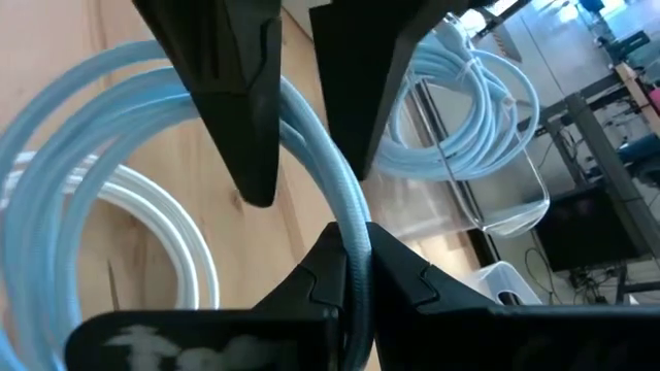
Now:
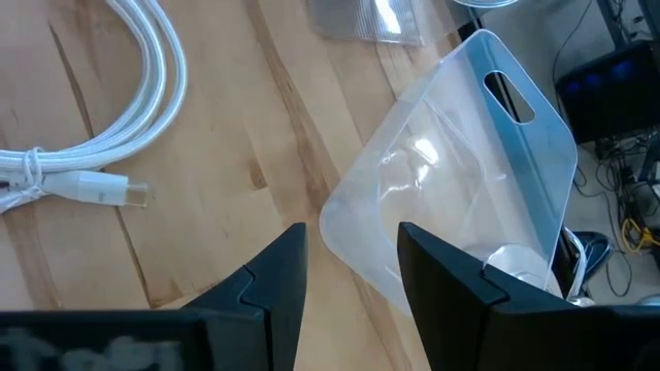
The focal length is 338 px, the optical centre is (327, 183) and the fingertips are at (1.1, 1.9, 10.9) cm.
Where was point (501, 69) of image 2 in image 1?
[513, 289]
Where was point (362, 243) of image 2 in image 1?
out of view
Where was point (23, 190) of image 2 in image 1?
out of view
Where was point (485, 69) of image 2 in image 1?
[499, 287]
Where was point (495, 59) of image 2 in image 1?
[509, 282]
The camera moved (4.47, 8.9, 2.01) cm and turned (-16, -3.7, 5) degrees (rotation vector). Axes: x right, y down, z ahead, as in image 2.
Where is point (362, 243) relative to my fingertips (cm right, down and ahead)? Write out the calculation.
In image 1: out of view, so can't triangulate
Estimated depth: about 24.1 cm
Right of the camera = (x - centre x) * depth / focal length = (362 - 327) * 24.1 / 338 = 2.5 cm
Down from the camera = (y - centre y) * depth / focal length = (243 - 183) * 24.1 / 338 = 4.3 cm
Offset = (right, down, depth) - fingertips = (2.5, 4.3, 24.1) - (1.1, 1.9, 10.9) = (1.4, 2.4, 13.2) cm
Between the fingers? no
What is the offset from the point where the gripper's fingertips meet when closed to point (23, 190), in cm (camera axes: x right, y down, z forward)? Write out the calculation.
In image 1: out of view, so can't triangulate
Estimated depth: about 15.6 cm
Right of the camera: about -14.3 cm
Down from the camera: about 0.3 cm
Offset = (right, down, depth) - fingertips = (-14.3, 0.3, 15.6) - (1.1, 1.9, 10.9) = (-15.4, -1.6, 4.7) cm
Between the fingers? no
